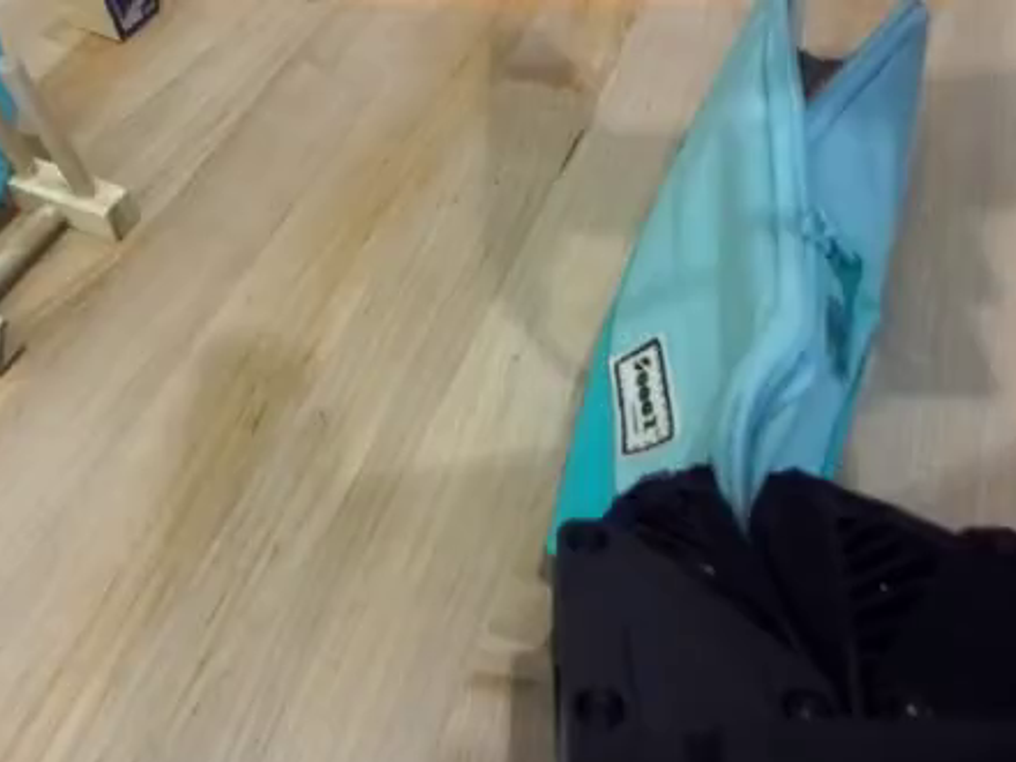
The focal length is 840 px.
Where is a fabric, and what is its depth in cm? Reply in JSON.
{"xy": [735, 342], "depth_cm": 20.5}
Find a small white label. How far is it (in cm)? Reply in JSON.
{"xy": [643, 379], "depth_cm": 22.3}
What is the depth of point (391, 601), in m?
0.255
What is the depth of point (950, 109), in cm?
38.3
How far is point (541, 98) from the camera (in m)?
0.373
